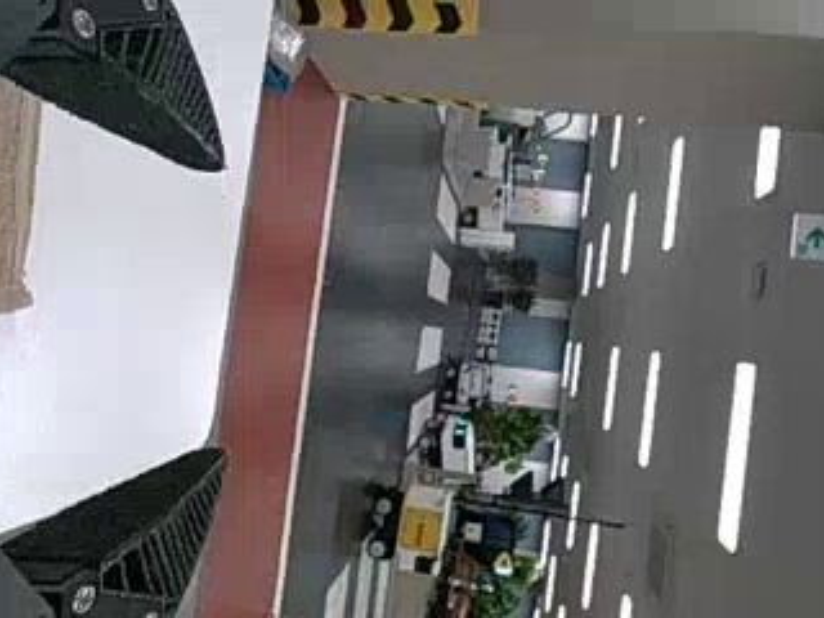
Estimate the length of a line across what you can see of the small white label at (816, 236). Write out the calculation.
True size ≈ 23.4 cm
Edges: (816, 215), (816, 261)
Size in the image = 261 - 215 = 46 px
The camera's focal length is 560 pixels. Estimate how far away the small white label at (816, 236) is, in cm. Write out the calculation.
Depth = focal length · true size / size in the image = 560 · 23.4 / 46 = 284.9 cm
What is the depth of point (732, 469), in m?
3.78
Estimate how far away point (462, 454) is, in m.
7.13
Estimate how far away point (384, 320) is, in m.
4.86
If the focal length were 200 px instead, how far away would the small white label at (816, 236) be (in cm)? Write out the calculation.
Depth = focal length · true size / size in the image = 200 · 23.4 / 46 = 101.7 cm
